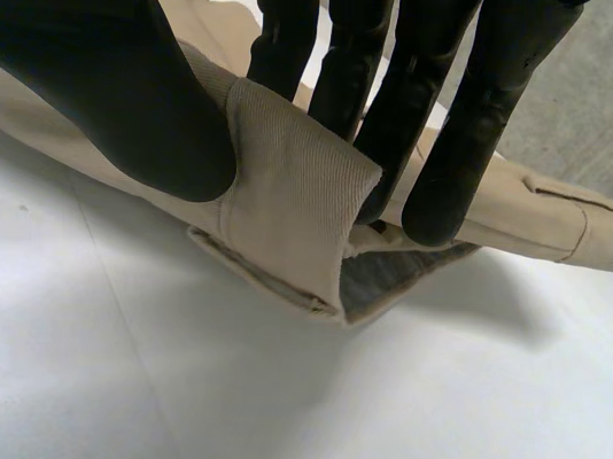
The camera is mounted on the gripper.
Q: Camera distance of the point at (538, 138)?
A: 56.7 cm
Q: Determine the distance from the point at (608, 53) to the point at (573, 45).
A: 4.0 cm
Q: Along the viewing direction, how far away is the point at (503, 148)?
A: 59.8 cm
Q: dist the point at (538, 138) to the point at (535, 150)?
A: 1.6 cm
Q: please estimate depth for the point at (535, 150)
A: 57.0 cm
